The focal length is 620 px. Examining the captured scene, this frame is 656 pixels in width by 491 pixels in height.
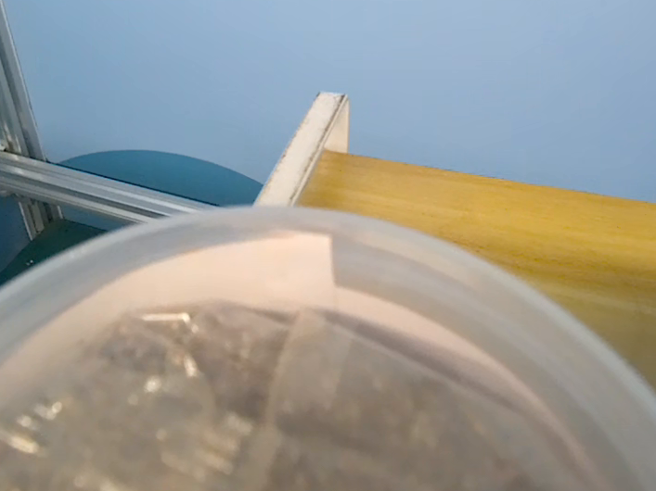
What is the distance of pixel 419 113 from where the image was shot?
52.1 cm

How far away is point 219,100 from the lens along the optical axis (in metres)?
0.575

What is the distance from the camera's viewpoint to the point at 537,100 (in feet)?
1.596

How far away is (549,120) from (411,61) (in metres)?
0.110

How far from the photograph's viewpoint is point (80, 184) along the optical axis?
25.62 inches

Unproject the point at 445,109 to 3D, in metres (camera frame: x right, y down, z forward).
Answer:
(0.089, -0.101, 0.512)

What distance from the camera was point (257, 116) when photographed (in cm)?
57.3

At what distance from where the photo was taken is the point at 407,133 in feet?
1.749

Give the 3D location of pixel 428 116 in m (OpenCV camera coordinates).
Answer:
(0.077, -0.098, 0.520)

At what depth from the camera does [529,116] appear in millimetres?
494

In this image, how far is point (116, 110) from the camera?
62.3cm

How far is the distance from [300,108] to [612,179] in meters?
0.251

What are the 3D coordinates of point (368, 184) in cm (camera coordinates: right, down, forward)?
(1.3, -2.2, 23.7)

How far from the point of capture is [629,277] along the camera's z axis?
0.215 metres

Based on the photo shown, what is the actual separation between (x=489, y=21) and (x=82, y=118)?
0.421 m
